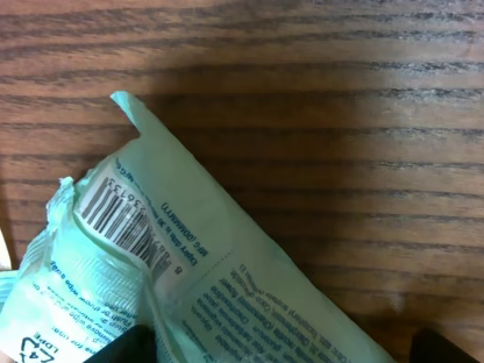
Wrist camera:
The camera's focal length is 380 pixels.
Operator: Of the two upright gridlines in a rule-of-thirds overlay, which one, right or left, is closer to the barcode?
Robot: Left.
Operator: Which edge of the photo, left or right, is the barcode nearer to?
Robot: Left.
